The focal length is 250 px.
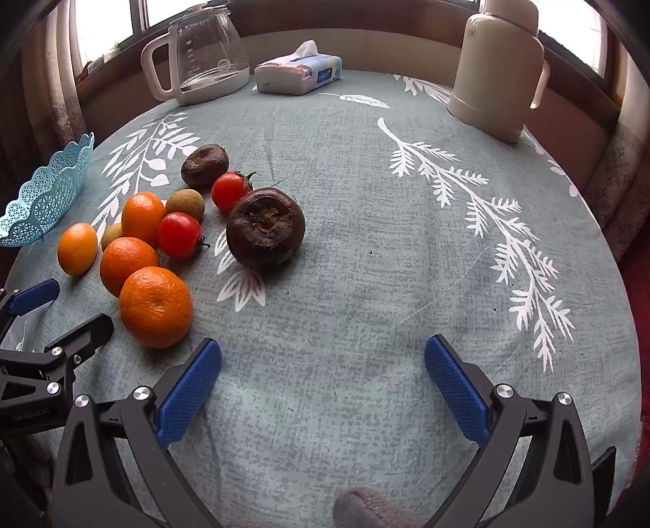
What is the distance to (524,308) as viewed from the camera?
0.114 metres

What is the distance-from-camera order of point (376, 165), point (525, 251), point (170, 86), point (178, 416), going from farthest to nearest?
point (170, 86) > point (376, 165) > point (525, 251) > point (178, 416)

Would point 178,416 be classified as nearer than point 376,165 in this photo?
Yes

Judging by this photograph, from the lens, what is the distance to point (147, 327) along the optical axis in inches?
3.56

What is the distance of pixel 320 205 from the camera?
164 mm

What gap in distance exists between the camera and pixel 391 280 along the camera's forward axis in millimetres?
130

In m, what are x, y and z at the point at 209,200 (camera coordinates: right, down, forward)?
(-0.088, -0.052, 0.174)

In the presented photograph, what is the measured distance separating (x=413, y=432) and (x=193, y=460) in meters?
0.098

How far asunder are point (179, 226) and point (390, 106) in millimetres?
289

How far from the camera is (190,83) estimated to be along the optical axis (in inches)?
12.45

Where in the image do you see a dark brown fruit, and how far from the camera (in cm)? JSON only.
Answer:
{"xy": [265, 227], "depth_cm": 12.5}

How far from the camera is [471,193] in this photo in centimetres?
17.2

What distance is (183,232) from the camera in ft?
0.421

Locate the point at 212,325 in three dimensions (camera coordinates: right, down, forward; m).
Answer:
(-0.057, 0.030, 0.118)

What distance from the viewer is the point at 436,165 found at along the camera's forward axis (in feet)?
0.626

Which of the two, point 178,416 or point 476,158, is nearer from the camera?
point 178,416

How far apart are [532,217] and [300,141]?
226 millimetres

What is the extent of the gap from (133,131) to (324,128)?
34.0cm
